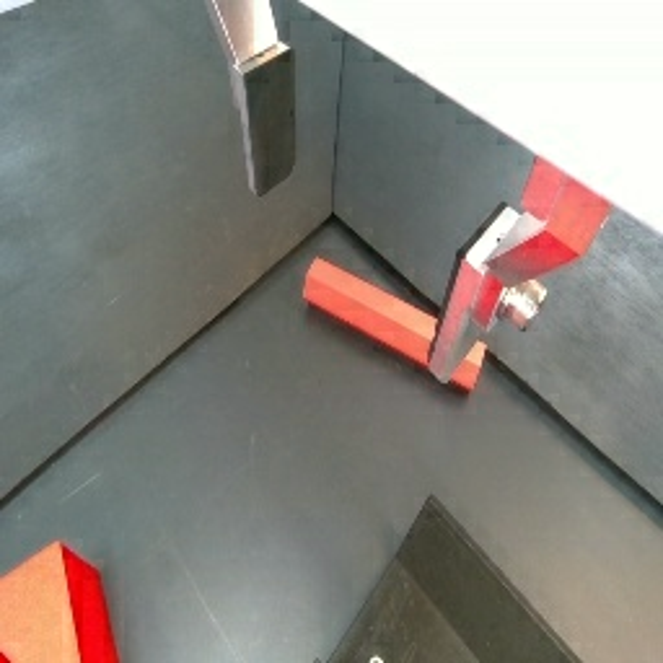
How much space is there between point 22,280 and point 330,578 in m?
0.259

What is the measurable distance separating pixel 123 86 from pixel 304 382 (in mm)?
219

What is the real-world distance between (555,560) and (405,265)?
0.674 feet

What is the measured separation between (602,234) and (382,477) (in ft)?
0.687

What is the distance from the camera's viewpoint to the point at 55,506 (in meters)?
0.282

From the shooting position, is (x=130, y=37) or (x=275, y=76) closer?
(x=275, y=76)

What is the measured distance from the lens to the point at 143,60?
31.0 centimetres

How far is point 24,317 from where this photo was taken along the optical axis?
0.279 meters

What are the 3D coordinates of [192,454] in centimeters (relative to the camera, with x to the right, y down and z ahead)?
(-9.7, 6.7, 30.0)

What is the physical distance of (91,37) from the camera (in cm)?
29.3

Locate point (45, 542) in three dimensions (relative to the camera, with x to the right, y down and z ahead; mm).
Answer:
(-188, 105, 271)

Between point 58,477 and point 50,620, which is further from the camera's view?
point 58,477

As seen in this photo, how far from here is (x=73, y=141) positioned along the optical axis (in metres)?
0.289

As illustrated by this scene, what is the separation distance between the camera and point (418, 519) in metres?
0.252

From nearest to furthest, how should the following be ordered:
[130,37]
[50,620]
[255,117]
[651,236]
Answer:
1. [255,117]
2. [50,620]
3. [651,236]
4. [130,37]

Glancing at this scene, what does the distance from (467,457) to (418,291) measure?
12.3 cm

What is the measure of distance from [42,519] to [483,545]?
30.2 centimetres

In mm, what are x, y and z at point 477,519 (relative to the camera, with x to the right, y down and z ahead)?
(107, 96, 280)

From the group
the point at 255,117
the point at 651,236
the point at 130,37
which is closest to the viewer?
the point at 255,117

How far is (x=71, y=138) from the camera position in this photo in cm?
28.8

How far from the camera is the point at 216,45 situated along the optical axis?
0.338 m

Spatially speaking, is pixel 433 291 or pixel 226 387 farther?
pixel 433 291

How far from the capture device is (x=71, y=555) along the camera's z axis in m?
0.231
